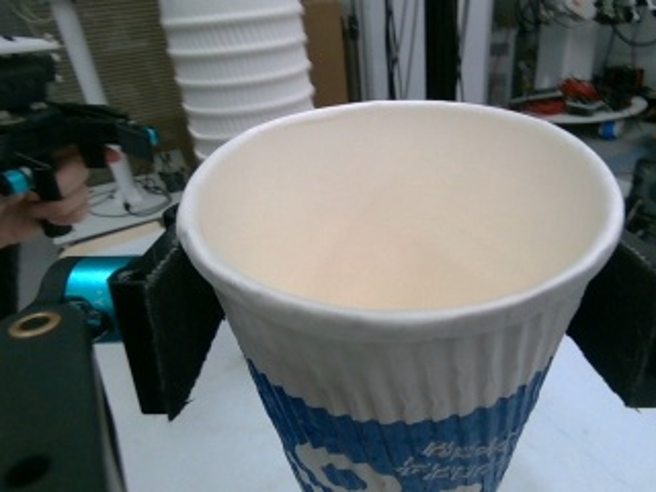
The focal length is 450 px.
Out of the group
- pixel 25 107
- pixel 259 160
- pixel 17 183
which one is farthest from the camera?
pixel 25 107

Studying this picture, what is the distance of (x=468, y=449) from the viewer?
7.3 centimetres

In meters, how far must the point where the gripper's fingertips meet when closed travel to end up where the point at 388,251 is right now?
0.008

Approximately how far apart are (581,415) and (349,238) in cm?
27.7

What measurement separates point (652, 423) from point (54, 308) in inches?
13.94

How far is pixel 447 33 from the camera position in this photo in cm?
136.2

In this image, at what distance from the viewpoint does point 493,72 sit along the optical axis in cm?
280.8

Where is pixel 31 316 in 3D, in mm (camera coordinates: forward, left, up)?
(69, 45, -11)

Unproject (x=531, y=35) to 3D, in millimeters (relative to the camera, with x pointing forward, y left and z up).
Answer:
(2810, -1323, 1364)

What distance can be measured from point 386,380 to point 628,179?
8.161 ft

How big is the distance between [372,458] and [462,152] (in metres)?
0.067

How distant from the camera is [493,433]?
73mm

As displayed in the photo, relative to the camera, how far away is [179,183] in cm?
232.6

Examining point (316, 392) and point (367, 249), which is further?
point (367, 249)

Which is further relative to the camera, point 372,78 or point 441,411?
point 372,78

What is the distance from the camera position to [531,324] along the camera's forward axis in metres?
0.060

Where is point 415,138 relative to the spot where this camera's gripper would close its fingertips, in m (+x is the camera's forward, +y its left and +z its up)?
(-0.009, -0.006, 0.031)

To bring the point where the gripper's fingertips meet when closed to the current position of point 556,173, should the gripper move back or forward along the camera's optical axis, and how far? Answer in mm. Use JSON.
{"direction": "back", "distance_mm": 25}

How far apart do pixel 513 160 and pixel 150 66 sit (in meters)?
2.659

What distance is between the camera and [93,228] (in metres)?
2.063

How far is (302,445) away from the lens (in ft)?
0.267

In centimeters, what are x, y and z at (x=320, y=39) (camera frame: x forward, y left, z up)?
(190.4, 2.9, 88.2)

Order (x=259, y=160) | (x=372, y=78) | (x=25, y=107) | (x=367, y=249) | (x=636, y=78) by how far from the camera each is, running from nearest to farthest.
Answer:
(x=259, y=160), (x=367, y=249), (x=25, y=107), (x=372, y=78), (x=636, y=78)

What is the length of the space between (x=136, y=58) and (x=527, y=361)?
2682 millimetres

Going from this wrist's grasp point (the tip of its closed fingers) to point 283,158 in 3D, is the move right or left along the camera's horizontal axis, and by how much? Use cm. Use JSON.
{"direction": "left", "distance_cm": 2.4}

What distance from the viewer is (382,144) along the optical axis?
0.104m

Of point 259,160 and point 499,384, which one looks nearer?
point 499,384
